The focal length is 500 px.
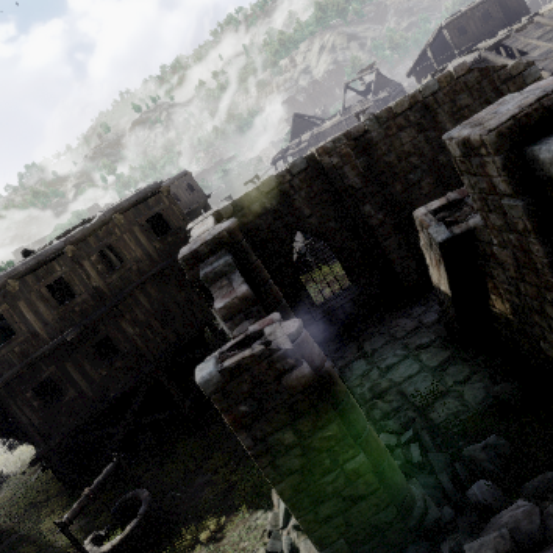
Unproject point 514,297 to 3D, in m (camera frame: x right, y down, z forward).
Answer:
(4.57, 0.38, 9.61)

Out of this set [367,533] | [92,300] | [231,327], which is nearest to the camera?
[367,533]

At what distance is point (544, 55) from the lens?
33658 millimetres

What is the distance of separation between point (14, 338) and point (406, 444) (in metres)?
13.8

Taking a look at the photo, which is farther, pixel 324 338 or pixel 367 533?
pixel 324 338

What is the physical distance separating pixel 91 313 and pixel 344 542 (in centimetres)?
1410

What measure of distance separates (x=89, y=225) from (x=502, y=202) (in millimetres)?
15722

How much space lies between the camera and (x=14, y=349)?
57.8ft

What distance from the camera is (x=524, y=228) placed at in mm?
7106

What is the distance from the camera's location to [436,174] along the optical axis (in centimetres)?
1724

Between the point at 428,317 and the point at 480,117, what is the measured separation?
906 centimetres

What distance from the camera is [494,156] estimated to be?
6.69 meters

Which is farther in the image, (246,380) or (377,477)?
(377,477)

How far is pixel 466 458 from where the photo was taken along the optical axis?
9516 mm

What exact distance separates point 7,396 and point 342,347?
456 inches

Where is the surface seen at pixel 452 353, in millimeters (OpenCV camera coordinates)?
(4640, 2012, 13317)

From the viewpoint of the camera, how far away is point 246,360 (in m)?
6.74

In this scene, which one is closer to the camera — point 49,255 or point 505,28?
point 49,255

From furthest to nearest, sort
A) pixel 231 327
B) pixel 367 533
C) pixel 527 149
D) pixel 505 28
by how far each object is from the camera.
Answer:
pixel 505 28, pixel 231 327, pixel 367 533, pixel 527 149

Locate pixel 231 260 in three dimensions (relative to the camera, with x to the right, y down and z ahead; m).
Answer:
(-0.99, -0.39, 11.09)

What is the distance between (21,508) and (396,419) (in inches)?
609

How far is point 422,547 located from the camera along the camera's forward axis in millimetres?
7660

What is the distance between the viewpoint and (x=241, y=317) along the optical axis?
1026 cm
